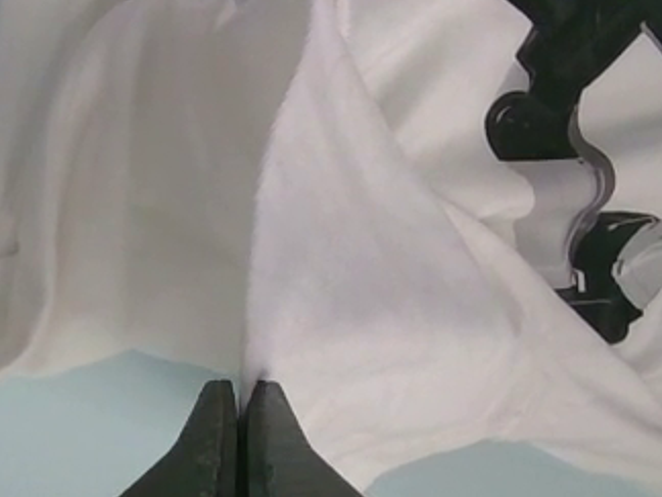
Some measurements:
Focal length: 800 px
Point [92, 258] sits 210 mm from the camera.
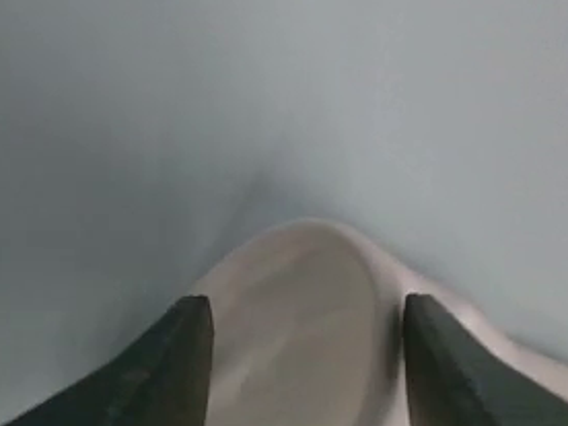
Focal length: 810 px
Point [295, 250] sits 151 mm from the camera.
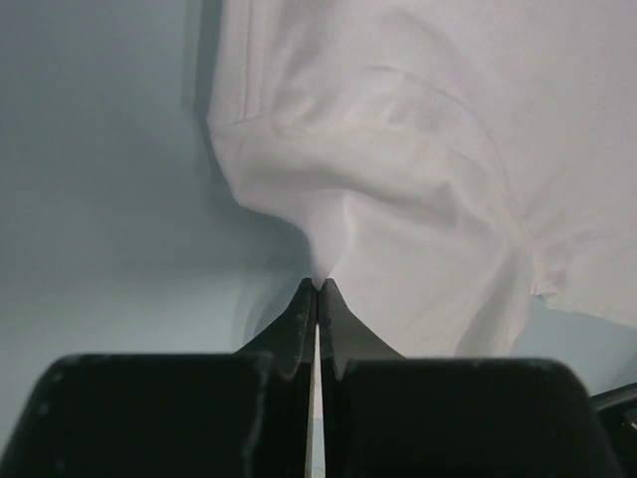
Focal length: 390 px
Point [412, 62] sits 126 mm from the camera.
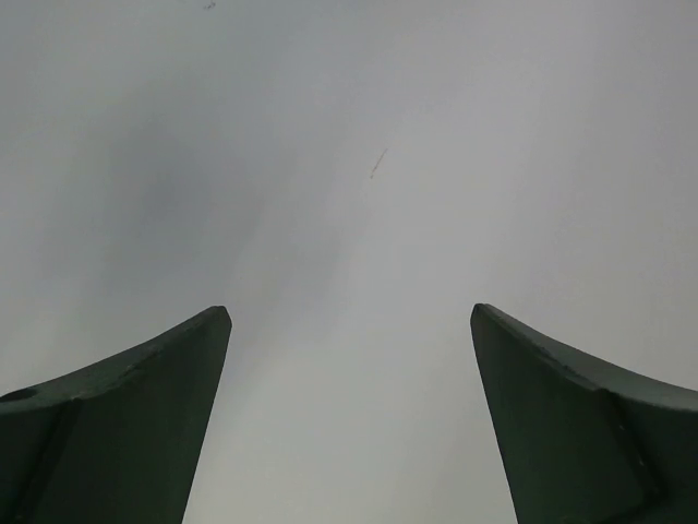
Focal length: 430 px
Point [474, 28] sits 325 mm from the camera.
